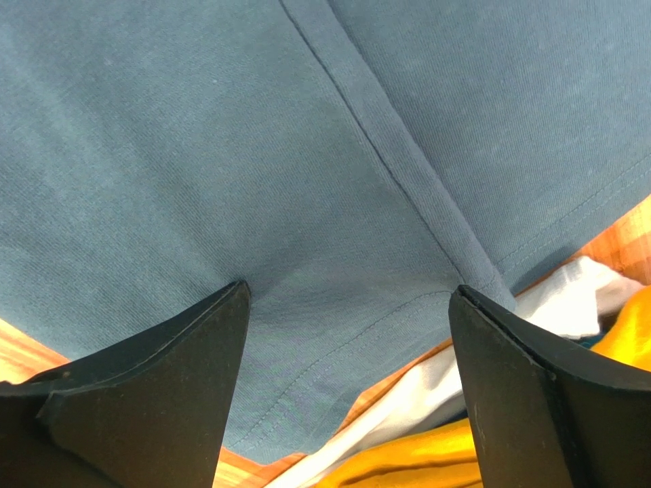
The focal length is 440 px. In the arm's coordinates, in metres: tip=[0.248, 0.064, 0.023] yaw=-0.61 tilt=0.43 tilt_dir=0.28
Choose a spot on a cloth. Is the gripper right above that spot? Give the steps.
Cloth: at (358, 154)
Going straight down, the gripper lands at: (340, 280)
Offset right in the picture: about 0.007 m
Offset up in the picture: about 0.045 m
Picture right, in the arm's axes = (cos(yaw), sin(yaw)) = (cos(-0.61), sin(-0.61)) = (0.820, -0.573)
Picture up, in the arm's axes = (-sin(yaw), cos(yaw)) = (0.573, 0.820)
Move = offset right * picture right + offset up * picture up = 0.007 * (0.820, -0.573) + 0.045 * (0.573, 0.820) = (0.032, 0.033) m
New position = tip + move = (0.248, 0.064) + (0.032, 0.033) = (0.280, 0.097) m
Distance to move = sqrt(0.032^2 + 0.033^2) = 0.046 m
Lined up (within 0.02 m)? 0.046 >= 0.02, so no
